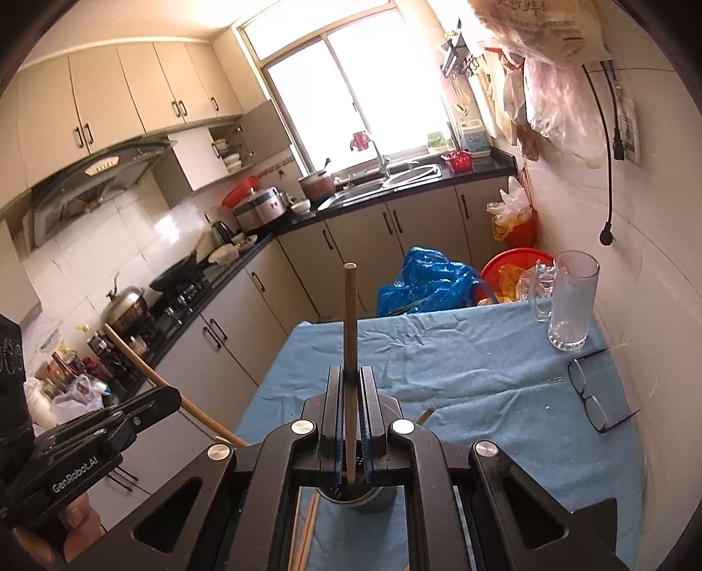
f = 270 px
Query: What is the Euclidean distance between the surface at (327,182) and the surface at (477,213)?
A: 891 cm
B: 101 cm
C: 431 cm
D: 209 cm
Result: B: 101 cm
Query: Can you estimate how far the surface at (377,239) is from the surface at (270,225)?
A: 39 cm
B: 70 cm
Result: B: 70 cm
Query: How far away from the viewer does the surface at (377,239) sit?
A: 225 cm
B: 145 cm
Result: B: 145 cm
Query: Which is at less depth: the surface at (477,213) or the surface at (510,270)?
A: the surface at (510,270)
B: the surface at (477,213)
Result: A: the surface at (510,270)
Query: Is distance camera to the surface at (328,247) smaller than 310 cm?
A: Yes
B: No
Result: A: Yes
